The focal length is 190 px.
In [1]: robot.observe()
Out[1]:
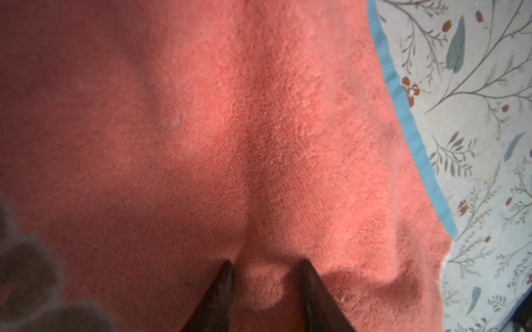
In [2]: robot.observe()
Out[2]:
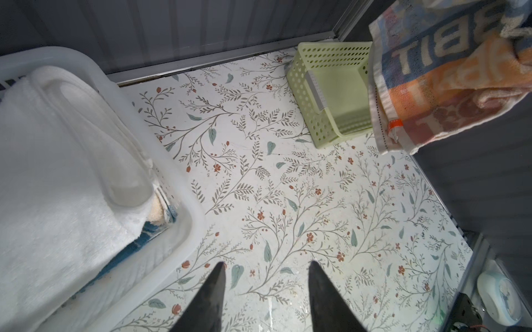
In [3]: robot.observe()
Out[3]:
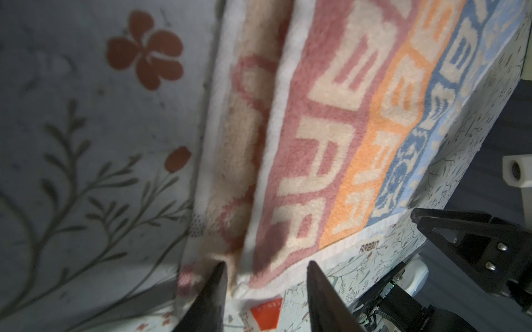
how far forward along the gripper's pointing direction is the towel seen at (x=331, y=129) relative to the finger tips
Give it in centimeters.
About 2.5 centimeters
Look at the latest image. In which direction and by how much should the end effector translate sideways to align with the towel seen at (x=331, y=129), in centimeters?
3.2 centimeters right
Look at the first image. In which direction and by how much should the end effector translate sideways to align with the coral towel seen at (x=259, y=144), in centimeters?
0.2 centimeters left
